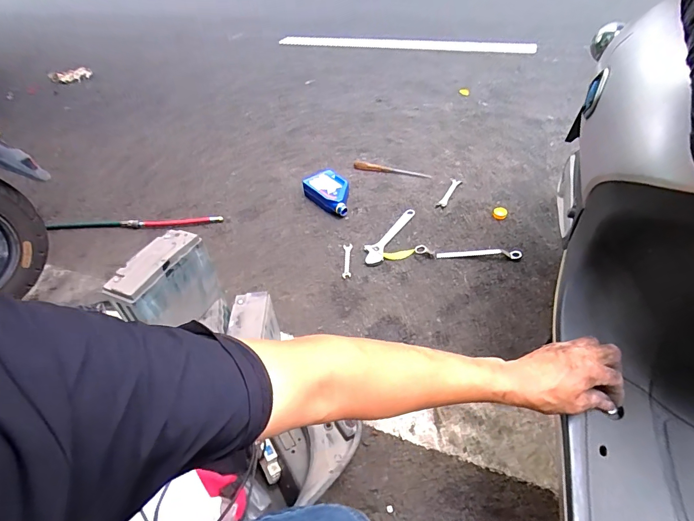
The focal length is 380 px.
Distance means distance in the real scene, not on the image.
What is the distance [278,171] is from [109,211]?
2.085 feet

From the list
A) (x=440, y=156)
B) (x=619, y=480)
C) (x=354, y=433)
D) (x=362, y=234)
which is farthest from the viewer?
(x=440, y=156)

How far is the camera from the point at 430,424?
784 millimetres

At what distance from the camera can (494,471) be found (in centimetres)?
71.9

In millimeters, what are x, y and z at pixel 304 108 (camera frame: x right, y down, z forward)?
(-217, -782, 1964)

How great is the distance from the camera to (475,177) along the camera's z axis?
55.88 inches

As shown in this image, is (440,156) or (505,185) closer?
(505,185)

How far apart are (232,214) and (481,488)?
1.063m

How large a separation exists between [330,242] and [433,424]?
624 mm

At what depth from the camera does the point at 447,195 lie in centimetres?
134.6

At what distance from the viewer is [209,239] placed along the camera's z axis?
1.237 metres

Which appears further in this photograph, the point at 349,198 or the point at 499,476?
the point at 349,198

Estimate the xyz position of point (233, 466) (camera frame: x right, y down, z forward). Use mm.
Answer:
(-206, 373, 693)

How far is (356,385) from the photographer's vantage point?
355 millimetres

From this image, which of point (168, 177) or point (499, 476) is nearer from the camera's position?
point (499, 476)

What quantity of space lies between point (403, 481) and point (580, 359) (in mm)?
442

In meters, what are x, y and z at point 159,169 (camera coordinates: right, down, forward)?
(-0.772, -0.374, 1.575)

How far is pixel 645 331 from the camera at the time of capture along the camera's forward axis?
0.484 m

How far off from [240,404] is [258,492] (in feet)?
1.678

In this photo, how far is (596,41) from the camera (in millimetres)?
742

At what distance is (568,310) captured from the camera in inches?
22.09

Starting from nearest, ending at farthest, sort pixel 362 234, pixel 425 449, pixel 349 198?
pixel 425 449 → pixel 362 234 → pixel 349 198

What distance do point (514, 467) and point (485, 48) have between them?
2527mm
